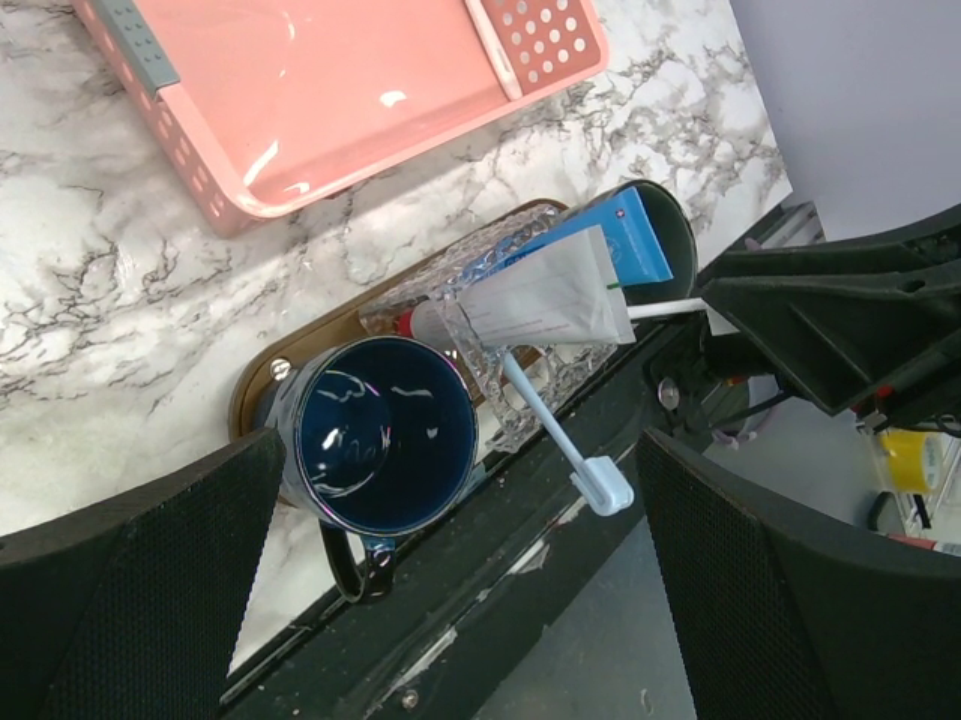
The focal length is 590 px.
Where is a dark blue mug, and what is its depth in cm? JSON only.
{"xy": [376, 420], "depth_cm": 32.9}
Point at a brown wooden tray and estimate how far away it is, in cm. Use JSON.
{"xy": [338, 326], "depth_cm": 33.8}
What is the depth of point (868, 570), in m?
0.062
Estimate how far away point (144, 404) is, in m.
0.300
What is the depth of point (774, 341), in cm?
27.2
